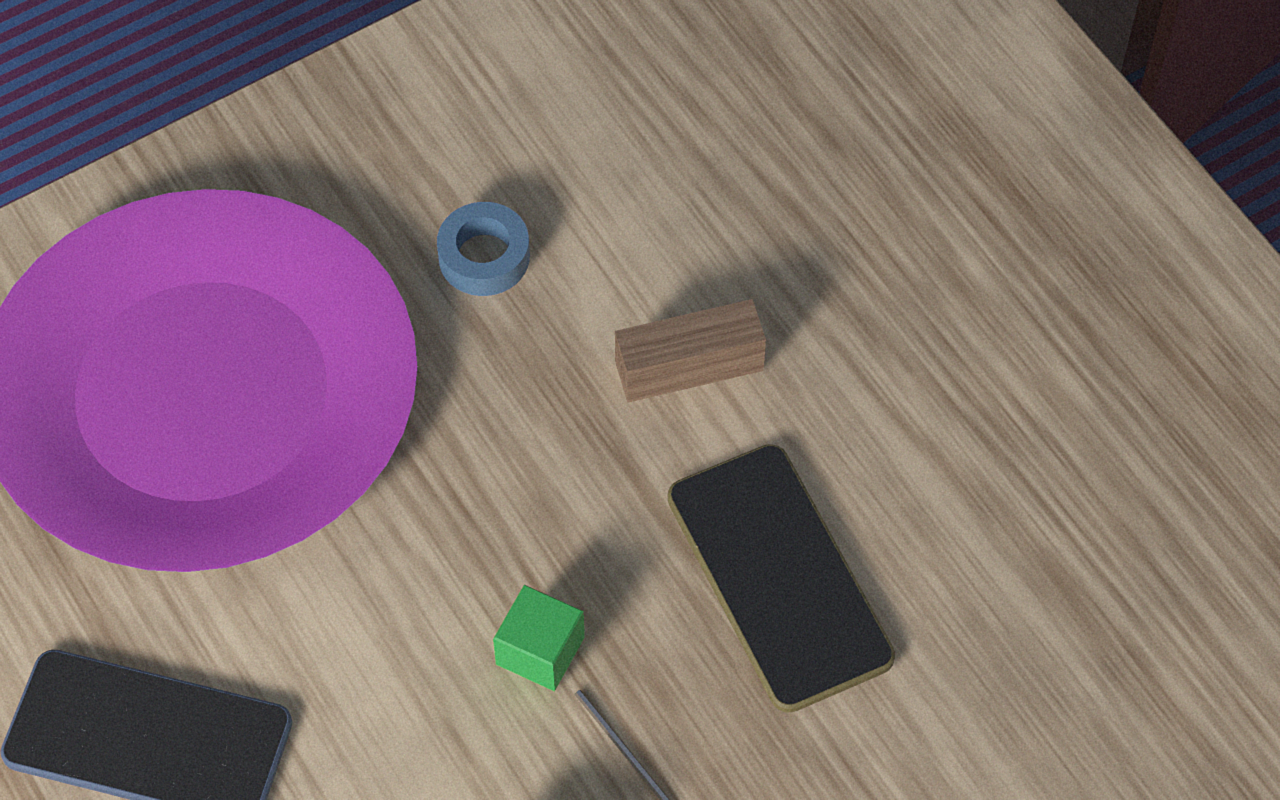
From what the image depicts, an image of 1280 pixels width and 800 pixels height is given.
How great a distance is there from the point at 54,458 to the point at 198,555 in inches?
4.36

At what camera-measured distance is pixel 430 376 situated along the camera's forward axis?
5.352 feet

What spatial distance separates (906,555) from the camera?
1574mm

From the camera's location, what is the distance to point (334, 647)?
5.075 ft

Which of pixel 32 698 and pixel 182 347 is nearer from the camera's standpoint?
pixel 32 698

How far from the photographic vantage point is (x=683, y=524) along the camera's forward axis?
1575 millimetres

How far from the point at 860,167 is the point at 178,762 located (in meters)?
0.547

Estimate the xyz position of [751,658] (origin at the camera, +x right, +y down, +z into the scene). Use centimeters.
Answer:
(6.1, 14.2, 153.6)

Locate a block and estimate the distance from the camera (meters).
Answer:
(690,350), 1.597 meters

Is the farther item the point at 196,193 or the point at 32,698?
the point at 196,193

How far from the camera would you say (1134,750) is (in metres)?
1.516

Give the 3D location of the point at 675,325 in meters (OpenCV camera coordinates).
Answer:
(0.020, -0.043, 1.605)

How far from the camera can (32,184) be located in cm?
245.6

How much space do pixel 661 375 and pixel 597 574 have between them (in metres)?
0.123

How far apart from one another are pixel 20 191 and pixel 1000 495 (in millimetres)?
1165

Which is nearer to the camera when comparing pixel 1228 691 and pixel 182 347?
pixel 1228 691

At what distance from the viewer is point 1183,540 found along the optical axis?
5.178ft

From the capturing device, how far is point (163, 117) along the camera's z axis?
2491mm
